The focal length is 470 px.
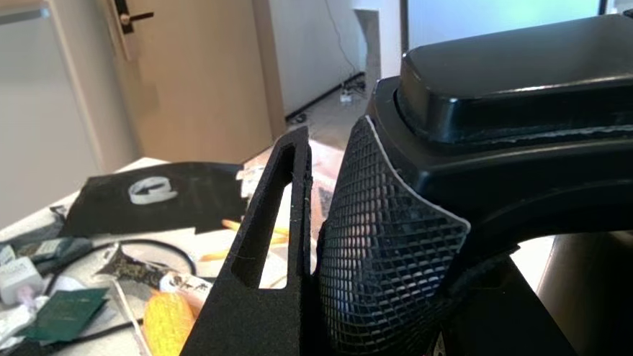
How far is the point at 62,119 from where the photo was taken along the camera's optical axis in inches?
72.04

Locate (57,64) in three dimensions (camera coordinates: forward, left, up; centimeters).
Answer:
(177.2, 99.8, 43.9)

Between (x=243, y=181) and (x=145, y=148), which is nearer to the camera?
(x=243, y=181)

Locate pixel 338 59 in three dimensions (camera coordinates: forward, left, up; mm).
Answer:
(4192, -195, 1075)

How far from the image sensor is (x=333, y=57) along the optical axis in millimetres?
4106

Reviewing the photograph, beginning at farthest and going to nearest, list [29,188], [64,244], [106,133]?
1. [106,133]
2. [29,188]
3. [64,244]

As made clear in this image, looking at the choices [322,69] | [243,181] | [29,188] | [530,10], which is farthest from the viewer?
[322,69]

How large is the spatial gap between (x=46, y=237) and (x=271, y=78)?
2605 millimetres

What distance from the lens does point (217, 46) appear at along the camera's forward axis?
2698 millimetres

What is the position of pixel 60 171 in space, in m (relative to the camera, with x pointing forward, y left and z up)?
(1.859, 1.030, 0.027)

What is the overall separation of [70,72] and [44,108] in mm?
186

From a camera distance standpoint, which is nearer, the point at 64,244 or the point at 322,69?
the point at 64,244

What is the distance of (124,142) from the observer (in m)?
2.36

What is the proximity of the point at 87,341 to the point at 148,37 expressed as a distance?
2049 millimetres

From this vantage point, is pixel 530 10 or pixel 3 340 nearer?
pixel 3 340

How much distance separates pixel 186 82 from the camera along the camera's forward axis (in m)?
2.55

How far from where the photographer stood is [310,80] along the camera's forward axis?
384.1 centimetres

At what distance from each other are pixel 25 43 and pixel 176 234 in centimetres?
138.2

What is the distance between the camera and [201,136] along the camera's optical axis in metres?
2.69

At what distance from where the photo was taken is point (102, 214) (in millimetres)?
769

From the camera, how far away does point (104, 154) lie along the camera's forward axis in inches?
87.96

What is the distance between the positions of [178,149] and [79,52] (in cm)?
69.8

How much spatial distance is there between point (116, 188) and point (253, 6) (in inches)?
92.95
